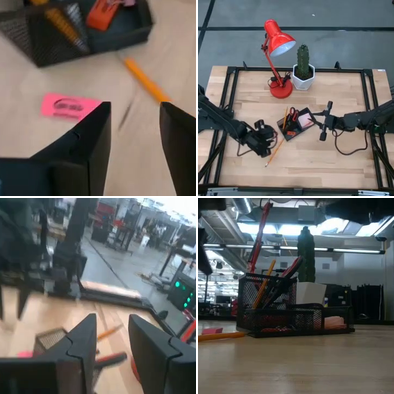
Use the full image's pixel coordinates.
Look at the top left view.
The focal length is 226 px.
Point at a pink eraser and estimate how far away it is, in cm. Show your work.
Position in the image: (69, 107)
Edge pixels: (68, 118), (72, 96)
Span in the image = √((72 - 68)² + (118 - 96)²) = 22 px
Actual span ≈ 2.0 cm
Depth = focal length · actual span / span in the image = 226 · 2.0 / 22 = 20.5 cm
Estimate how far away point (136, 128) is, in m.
0.197
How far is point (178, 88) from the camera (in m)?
0.206
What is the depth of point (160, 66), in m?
0.211
